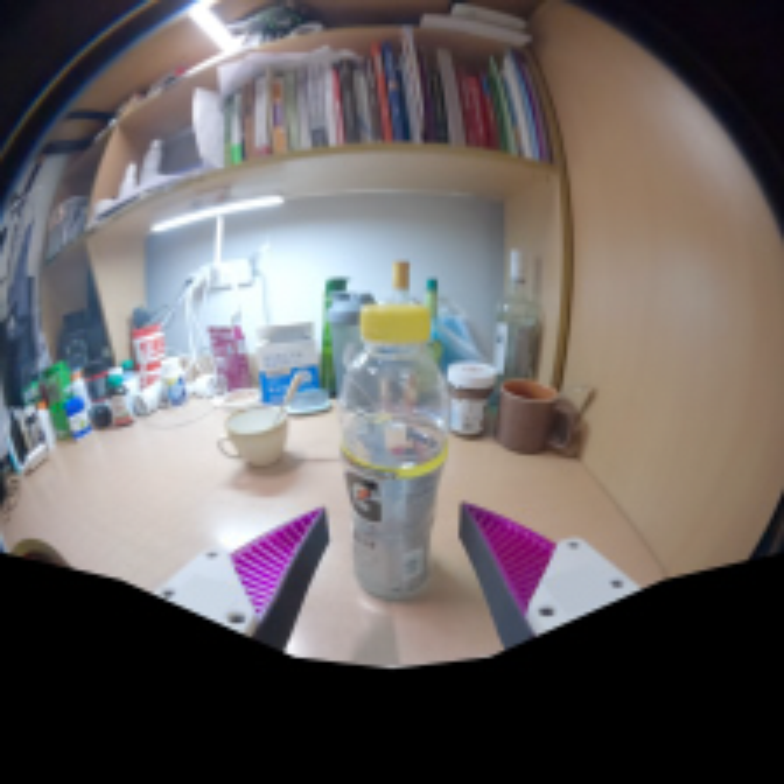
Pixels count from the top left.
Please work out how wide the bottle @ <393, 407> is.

~6.4 cm

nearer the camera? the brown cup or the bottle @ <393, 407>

the bottle

